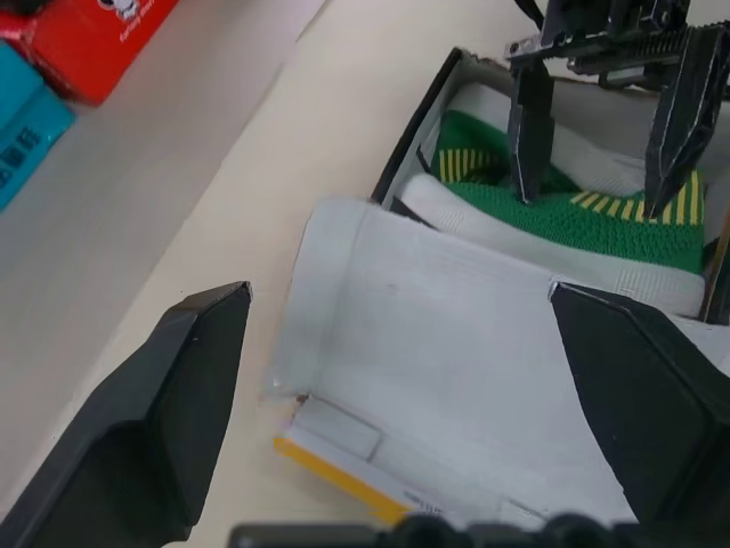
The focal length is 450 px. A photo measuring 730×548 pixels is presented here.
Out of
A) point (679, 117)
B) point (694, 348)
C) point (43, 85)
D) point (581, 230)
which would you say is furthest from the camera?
point (43, 85)

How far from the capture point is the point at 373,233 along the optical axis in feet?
0.834

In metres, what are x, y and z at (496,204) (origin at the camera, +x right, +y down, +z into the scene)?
(0.072, -0.038, 0.244)

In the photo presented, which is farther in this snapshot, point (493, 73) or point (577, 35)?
point (493, 73)

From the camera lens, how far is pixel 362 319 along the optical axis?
27.0 cm

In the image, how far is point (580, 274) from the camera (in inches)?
8.77

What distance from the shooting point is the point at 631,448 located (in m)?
0.073

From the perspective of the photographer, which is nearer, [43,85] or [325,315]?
[325,315]

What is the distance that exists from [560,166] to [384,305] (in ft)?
0.422

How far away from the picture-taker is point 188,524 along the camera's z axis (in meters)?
0.070

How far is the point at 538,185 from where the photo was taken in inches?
9.68

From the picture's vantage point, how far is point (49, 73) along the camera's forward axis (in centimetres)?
37.3

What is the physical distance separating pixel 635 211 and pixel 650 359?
0.185 m

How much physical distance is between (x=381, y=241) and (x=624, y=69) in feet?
0.468

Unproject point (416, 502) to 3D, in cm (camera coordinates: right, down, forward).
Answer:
(2.8, 12.1, 23.6)

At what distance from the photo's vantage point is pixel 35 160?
38.7 cm

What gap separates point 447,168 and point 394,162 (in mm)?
43

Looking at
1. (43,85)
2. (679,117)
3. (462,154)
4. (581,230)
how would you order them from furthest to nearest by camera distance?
(43,85)
(462,154)
(581,230)
(679,117)

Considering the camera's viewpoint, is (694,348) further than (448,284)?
No

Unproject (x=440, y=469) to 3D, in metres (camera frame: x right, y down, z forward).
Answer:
(0.041, 0.105, 0.240)

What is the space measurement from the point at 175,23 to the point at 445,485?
0.461m

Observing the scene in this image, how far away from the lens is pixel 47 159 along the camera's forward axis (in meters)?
0.394

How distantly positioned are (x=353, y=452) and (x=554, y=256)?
0.496ft
